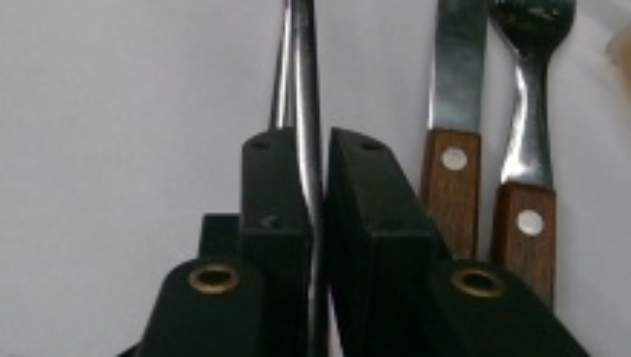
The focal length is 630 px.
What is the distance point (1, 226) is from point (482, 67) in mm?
136

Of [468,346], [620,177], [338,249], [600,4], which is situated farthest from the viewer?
[600,4]

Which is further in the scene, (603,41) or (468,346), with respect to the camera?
(603,41)

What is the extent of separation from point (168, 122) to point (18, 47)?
0.06 m

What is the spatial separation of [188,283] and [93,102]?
12.2cm

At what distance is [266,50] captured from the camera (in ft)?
0.59

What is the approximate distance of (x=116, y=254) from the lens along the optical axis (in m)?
0.16

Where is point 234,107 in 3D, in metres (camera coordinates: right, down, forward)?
(-0.023, -0.020, 0.173)

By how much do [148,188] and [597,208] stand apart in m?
0.11

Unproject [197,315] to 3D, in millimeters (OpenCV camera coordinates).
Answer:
(-12, 14, 63)

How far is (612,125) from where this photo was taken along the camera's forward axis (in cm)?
17.2

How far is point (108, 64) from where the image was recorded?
179 mm

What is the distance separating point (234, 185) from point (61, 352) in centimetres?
5.9

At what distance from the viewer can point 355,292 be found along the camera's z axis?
8.0 cm

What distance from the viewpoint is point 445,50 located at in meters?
0.18

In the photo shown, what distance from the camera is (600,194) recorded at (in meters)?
0.17

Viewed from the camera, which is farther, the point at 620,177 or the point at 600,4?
the point at 600,4

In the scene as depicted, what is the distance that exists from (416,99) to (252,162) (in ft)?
0.31

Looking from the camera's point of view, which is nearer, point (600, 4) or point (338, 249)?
point (338, 249)

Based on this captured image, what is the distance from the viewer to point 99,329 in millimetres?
150

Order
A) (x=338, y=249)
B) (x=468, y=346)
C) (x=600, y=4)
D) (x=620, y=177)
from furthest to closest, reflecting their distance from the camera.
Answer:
(x=600, y=4) > (x=620, y=177) > (x=338, y=249) > (x=468, y=346)

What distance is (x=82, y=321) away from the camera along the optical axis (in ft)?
0.49

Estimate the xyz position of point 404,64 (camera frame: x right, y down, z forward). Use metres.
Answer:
(0.025, -0.032, 0.178)
